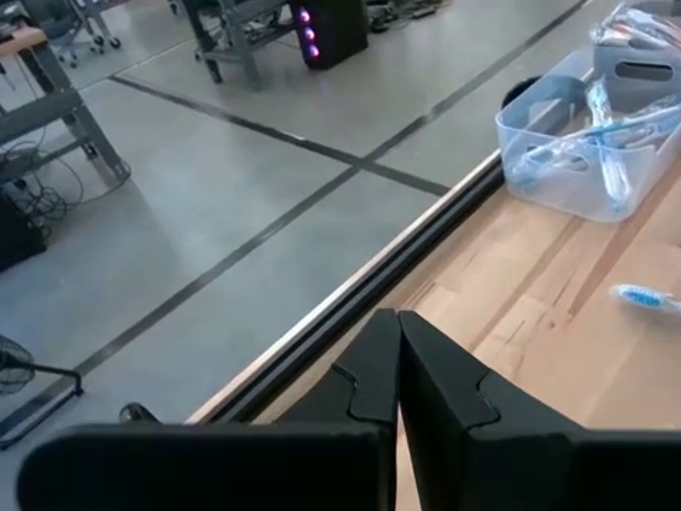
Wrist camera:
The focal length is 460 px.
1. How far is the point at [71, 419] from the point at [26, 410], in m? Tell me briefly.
0.19 m
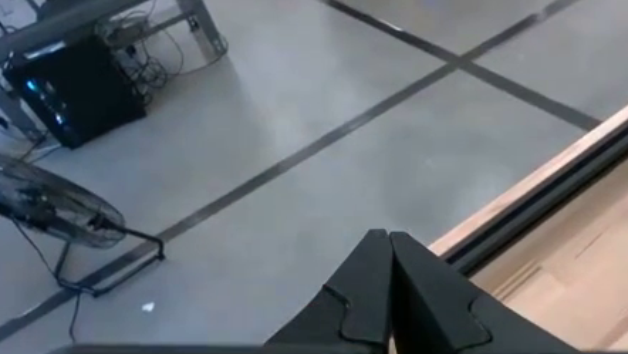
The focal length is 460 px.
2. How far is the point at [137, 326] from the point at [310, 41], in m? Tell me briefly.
1.85 m
